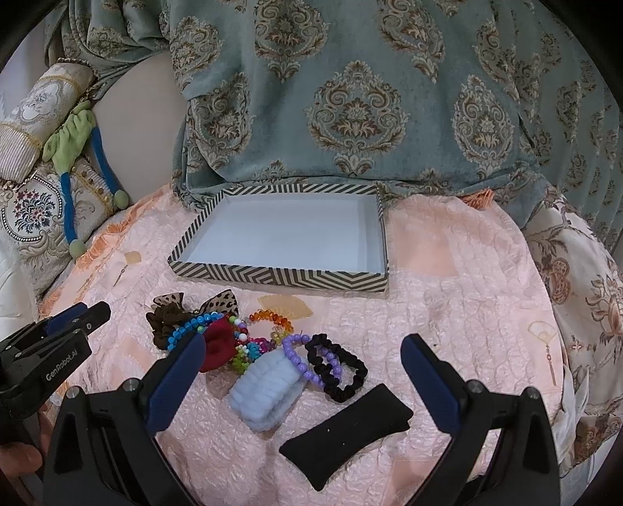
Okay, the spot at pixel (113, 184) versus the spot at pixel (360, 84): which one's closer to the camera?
spot at pixel (360, 84)
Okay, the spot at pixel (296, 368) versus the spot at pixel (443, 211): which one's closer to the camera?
spot at pixel (296, 368)
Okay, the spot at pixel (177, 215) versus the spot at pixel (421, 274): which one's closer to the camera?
spot at pixel (421, 274)
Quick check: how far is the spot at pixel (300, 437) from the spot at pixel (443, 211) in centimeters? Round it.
41
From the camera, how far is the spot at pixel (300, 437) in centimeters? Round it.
16
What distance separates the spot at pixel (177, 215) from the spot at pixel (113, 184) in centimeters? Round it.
47
